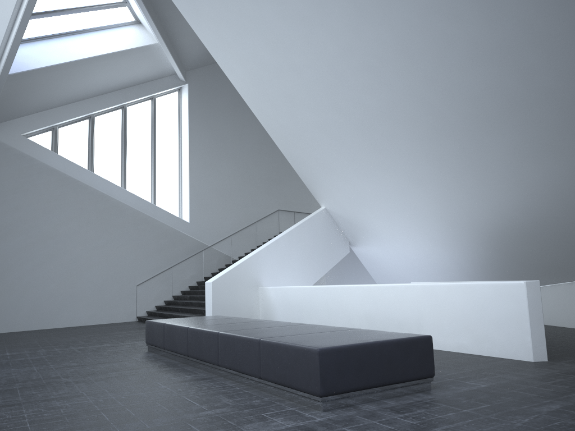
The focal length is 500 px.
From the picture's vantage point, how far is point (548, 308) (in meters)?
11.5

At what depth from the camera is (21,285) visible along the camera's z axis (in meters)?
15.2

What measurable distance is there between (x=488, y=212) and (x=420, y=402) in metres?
6.98

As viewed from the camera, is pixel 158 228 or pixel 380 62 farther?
pixel 158 228

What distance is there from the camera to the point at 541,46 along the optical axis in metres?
6.67

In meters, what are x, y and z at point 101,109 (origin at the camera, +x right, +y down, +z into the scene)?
(-6.66, -3.81, 17.81)

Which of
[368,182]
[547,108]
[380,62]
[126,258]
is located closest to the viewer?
[547,108]

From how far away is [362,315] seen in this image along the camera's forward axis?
9859 millimetres

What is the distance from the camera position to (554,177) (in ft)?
28.0

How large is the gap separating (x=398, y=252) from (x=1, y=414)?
506 inches

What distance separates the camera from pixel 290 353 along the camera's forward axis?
498 centimetres

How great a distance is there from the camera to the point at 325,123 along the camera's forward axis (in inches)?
485

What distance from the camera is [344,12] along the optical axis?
8.64 m

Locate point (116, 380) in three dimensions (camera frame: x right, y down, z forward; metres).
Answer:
(-2.22, 2.14, 6.47)

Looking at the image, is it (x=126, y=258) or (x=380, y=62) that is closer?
(x=380, y=62)

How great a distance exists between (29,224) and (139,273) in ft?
13.6

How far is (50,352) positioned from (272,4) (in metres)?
8.07

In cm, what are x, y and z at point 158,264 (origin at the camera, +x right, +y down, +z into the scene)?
(-486, 183, 1878)

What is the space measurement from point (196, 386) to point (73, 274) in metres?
12.1

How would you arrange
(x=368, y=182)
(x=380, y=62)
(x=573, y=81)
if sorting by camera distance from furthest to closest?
(x=368, y=182) → (x=380, y=62) → (x=573, y=81)

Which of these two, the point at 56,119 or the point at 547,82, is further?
the point at 56,119

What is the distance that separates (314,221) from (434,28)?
948 centimetres

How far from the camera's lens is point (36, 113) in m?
16.1
